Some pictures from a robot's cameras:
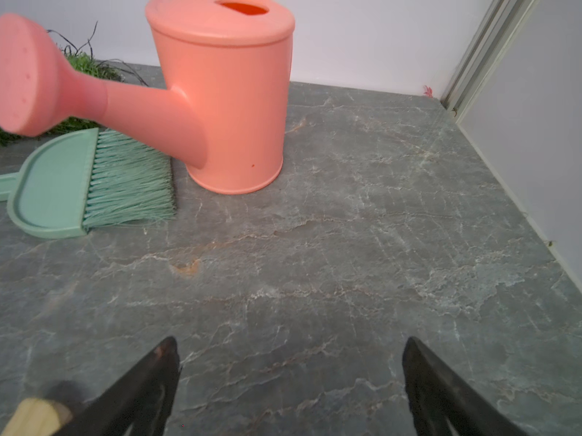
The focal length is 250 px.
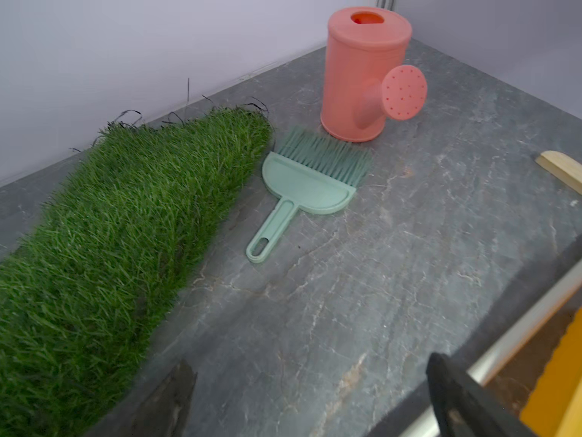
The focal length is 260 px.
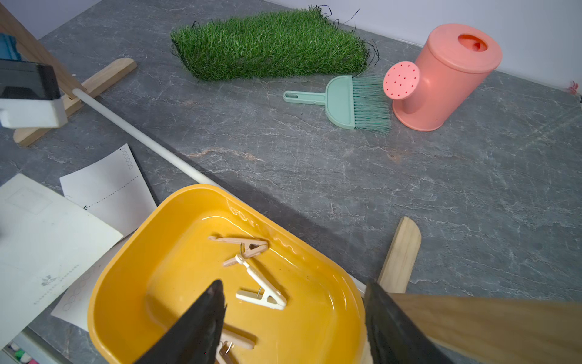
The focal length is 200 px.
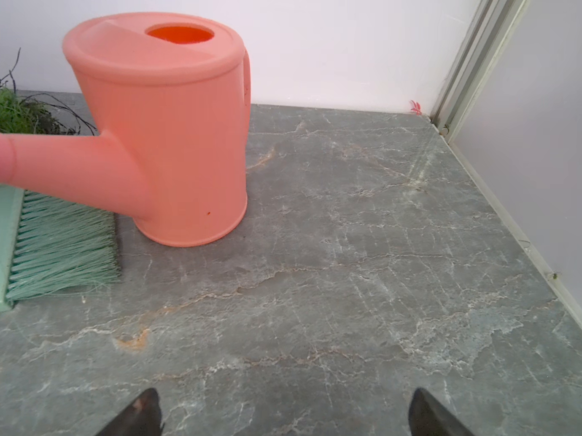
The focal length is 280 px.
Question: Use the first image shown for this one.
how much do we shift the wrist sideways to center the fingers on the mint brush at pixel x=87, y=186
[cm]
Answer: I'd say 16.5 cm left.

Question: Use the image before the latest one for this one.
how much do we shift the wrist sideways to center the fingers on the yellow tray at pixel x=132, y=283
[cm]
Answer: Approximately 18.0 cm left.

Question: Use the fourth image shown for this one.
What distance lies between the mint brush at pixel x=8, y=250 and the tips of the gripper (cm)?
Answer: 22.0 cm in a straight line.

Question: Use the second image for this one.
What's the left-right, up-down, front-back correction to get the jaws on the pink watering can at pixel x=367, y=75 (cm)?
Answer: Move the gripper 6.9 cm right, 9.8 cm up and 25.9 cm forward.

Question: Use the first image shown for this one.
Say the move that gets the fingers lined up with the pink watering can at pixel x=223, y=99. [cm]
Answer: You'd go 4.2 cm left and 7.9 cm up.

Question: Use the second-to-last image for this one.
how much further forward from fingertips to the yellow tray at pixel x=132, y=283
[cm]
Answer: The yellow tray at pixel x=132, y=283: 8.9 cm.

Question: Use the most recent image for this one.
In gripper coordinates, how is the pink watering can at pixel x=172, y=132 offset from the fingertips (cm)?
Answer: Roughly 5.9 cm left, 7.1 cm up and 9.5 cm forward.

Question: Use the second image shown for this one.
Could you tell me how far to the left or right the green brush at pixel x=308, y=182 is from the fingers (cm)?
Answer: That's 0.5 cm right.

